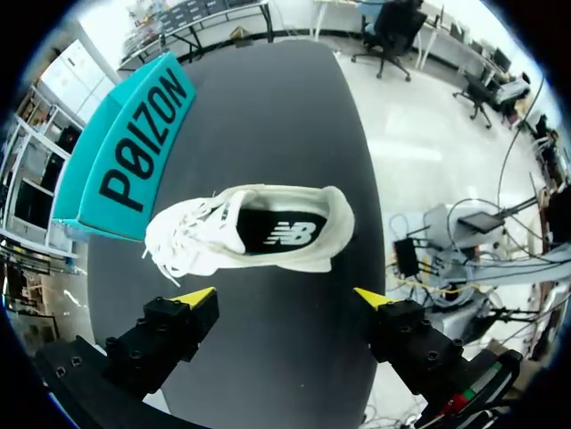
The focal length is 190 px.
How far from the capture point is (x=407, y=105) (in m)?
1.218

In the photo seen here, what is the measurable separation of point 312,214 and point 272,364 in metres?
0.219

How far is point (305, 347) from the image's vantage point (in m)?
0.215

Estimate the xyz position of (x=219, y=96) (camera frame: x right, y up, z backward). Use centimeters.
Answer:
(-16.2, 29.7, -36.4)

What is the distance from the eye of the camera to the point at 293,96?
0.334m

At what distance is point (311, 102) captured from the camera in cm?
32.4

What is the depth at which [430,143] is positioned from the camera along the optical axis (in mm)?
1104

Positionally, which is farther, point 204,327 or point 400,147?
point 400,147

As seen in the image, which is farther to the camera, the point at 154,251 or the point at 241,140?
the point at 241,140

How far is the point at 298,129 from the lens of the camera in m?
0.307

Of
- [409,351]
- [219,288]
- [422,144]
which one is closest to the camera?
[409,351]

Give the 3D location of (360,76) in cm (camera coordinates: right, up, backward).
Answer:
(73.6, 140.5, -135.2)

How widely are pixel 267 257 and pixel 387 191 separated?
43.27 inches

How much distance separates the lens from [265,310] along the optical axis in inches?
9.25

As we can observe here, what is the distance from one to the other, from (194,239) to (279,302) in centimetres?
13.7

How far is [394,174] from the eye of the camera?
1065mm

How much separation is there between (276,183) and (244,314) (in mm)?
197
